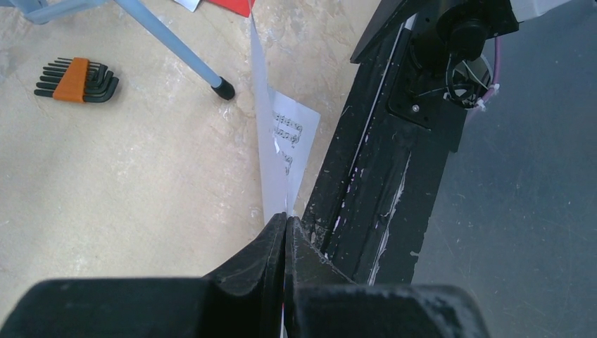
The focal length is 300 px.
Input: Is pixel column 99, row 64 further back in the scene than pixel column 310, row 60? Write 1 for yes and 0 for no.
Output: 0
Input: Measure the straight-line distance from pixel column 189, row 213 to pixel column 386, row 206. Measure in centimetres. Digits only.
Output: 23.1
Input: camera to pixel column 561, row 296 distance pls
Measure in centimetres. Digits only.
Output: 40.0
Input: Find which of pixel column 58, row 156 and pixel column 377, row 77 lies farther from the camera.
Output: pixel column 377, row 77
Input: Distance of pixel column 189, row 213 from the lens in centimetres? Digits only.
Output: 33.2
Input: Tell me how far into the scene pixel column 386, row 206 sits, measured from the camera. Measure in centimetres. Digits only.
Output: 37.4
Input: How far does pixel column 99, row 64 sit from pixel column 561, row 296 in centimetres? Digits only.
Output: 63.5
